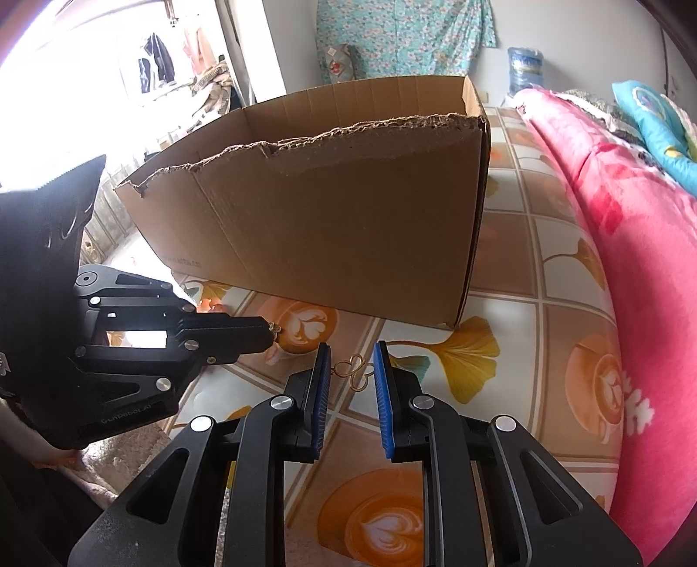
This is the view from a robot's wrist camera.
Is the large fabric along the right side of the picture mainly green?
No, it is mainly pink.
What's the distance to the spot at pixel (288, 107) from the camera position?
About 27.2 centimetres
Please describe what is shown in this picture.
Black gripper jaws, two of them with blue inner tips, are positioned near a small gold looped item above a patterned table surface, with an open cardboard box behind it and bright pink fabric to the right.
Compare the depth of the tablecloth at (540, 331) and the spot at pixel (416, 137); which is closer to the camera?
The spot at pixel (416, 137)
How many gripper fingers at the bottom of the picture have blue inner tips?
There are two such fingers.
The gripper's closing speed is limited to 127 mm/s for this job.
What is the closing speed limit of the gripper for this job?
127 mm/s.
